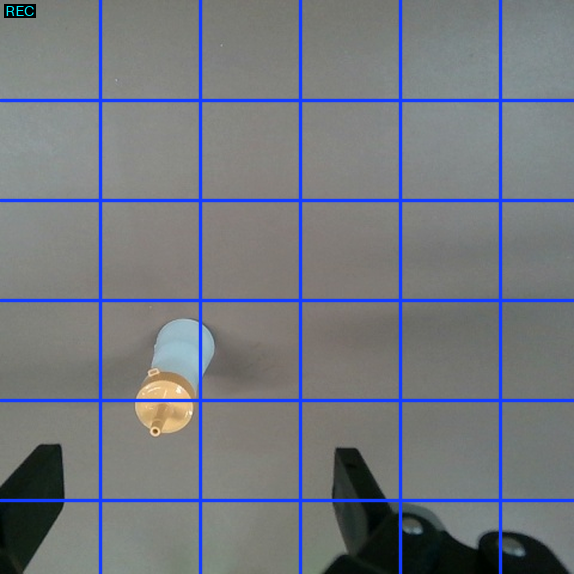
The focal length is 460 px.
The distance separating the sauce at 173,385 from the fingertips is 25 cm.
